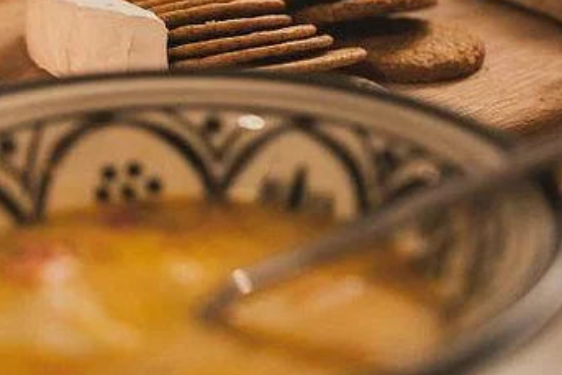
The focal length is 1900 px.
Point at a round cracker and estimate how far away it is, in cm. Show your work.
Pixel: (258, 54)
Endpoints: (174, 67), (331, 41)
Apparent size = sqrt((331 - 174)^2 + (67 - 41)^2) = 159 px
Physical size ≈ 6.5 cm
Distance = focal length * physical size / apparent size = 1900 * 6.5 / 159 = 77.7 cm
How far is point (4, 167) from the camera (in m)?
0.605
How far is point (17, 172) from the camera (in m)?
0.607
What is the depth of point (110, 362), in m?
0.546
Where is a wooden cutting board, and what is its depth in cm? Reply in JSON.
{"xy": [497, 92], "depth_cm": 79.2}
